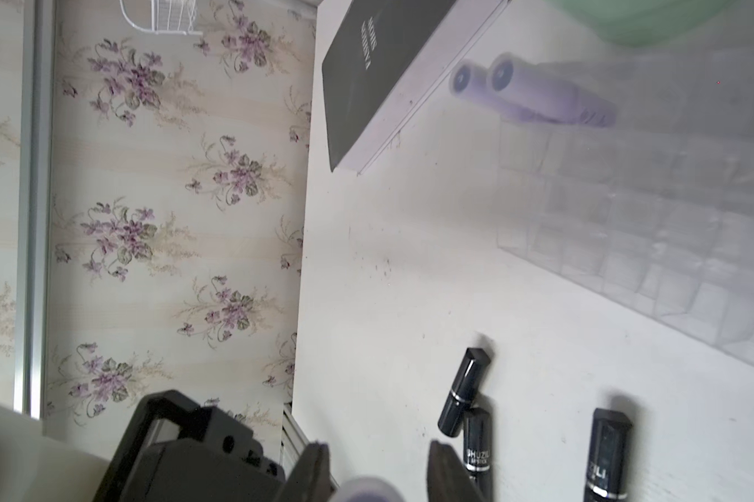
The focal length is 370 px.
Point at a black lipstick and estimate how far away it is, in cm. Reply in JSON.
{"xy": [476, 360], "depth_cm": 28.5}
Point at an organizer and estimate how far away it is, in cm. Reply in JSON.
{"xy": [702, 212], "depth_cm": 18.3}
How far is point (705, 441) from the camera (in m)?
0.181
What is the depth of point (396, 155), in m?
0.425
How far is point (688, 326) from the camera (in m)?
0.188
